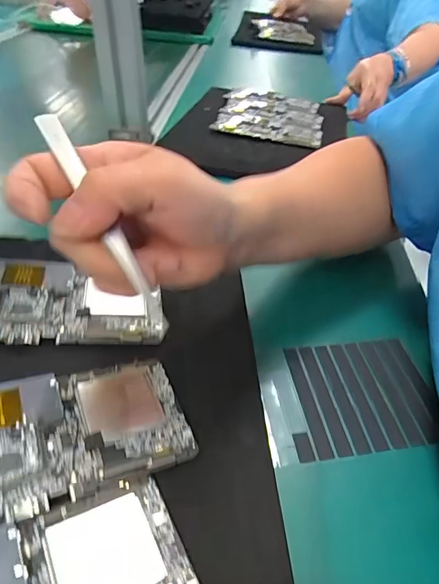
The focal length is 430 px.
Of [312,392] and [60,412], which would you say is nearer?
[60,412]

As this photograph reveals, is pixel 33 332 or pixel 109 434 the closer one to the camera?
pixel 109 434

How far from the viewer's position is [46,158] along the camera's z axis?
0.222 m

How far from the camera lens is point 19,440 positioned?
220 mm

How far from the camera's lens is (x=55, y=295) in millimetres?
303

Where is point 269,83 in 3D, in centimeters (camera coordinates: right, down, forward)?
(13.1, -51.8, 110.0)

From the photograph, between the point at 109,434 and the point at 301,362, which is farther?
the point at 301,362

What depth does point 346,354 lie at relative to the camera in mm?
311

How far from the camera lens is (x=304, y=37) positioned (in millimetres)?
1162

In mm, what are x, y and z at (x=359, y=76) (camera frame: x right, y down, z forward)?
(233, -351, 704)

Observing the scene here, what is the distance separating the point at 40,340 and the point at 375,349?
23.3 cm

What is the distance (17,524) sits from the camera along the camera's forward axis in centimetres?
18.9

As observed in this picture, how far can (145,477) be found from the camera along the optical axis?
215 mm

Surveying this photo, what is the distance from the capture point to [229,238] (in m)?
0.244

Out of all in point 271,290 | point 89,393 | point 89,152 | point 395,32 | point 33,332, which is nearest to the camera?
point 89,152

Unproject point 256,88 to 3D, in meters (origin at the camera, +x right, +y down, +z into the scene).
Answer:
(0.096, -0.491, 1.069)

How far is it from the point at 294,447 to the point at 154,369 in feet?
0.323

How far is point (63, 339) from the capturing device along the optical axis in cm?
27.8

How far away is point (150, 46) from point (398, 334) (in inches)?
40.61

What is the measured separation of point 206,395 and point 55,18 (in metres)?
1.301

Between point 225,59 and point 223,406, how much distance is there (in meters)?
0.967

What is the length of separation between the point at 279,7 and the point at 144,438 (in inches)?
52.51

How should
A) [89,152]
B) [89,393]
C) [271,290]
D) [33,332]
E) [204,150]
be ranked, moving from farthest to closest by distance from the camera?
[204,150], [271,290], [33,332], [89,393], [89,152]
